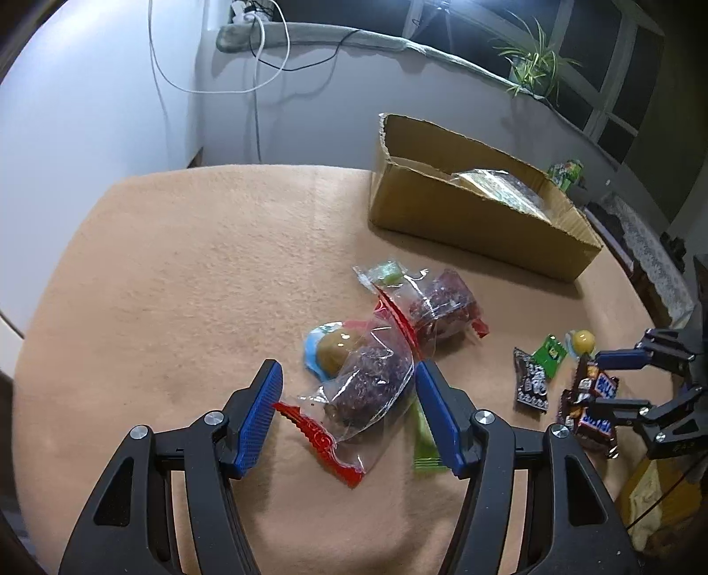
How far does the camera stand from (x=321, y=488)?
0.341 ft

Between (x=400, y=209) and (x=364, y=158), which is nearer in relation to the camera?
(x=400, y=209)

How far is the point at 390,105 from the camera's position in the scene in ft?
1.821

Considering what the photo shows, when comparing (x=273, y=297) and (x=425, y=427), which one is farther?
(x=273, y=297)

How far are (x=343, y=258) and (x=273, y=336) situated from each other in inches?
3.12

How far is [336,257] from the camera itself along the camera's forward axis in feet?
0.647

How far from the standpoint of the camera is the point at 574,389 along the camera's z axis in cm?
14.2

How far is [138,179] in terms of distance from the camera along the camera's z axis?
0.223 m

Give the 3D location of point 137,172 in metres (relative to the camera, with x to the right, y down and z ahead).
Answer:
(-0.320, -0.183, 0.287)

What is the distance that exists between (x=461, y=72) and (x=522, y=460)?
2.549 ft

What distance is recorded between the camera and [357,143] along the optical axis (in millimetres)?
632

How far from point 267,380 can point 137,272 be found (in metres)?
0.142

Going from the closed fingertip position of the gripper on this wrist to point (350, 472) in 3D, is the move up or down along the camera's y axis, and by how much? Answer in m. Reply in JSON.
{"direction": "down", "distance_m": 0.049}

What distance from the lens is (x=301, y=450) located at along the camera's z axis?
114 millimetres

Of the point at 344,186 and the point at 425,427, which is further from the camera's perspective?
the point at 344,186

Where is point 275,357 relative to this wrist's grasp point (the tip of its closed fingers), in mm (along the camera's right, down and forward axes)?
(-40, 0, 12)

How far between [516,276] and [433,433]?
20.4 centimetres

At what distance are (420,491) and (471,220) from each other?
7.57 inches

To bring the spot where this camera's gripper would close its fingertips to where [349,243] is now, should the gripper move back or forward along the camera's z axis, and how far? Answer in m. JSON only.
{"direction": "forward", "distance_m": 0.078}

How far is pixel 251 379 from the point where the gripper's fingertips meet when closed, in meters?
0.052

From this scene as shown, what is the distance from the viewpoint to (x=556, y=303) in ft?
0.722

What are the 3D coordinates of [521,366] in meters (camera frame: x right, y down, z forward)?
(0.121, 0.050, 0.159)

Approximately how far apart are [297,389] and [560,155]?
1097mm

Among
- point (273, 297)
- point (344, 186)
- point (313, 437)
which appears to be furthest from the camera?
point (344, 186)

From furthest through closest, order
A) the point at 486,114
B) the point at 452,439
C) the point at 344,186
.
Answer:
the point at 486,114
the point at 344,186
the point at 452,439

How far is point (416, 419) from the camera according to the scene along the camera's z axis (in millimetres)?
133

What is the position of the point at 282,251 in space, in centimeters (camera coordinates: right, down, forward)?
(-4.8, -3.0, 19.1)
